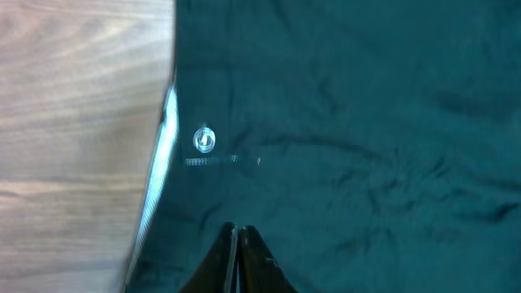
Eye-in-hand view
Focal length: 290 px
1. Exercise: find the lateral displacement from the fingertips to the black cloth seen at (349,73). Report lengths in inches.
Right 3.9 in
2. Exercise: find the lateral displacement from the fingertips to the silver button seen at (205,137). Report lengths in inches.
Left 1.2 in
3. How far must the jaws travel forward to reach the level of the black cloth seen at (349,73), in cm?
19.0 cm
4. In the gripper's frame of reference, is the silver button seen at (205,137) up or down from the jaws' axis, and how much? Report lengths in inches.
Down 1.4 in
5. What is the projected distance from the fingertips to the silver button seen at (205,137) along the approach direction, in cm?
14.5 cm
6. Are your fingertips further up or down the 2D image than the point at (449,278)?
Up
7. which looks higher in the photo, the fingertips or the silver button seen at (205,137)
The silver button seen at (205,137)
